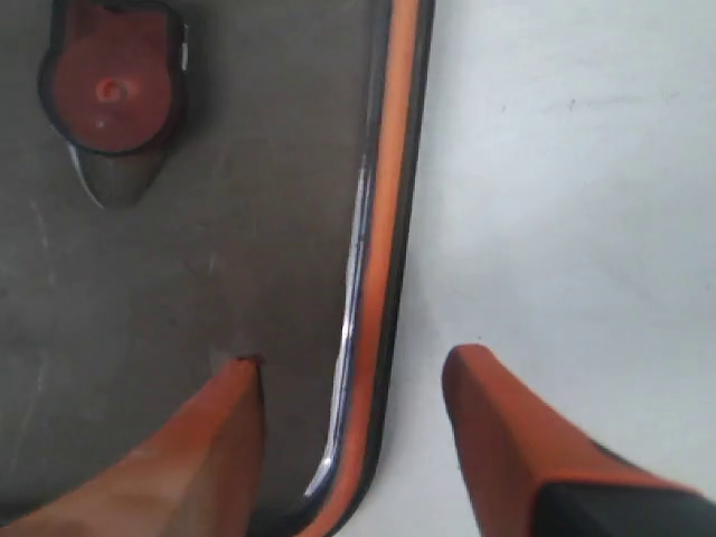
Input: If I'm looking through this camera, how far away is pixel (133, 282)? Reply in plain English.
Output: Pixel (133, 282) lies at roughly 15.3cm from the camera.
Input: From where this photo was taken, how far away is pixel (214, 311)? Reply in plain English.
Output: The range from the camera to pixel (214, 311) is 15.6cm.
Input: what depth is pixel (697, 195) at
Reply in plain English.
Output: Pixel (697, 195) has a depth from the camera of 16.5cm.
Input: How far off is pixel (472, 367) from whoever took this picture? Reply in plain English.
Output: The camera sees pixel (472, 367) at a depth of 10.7cm.
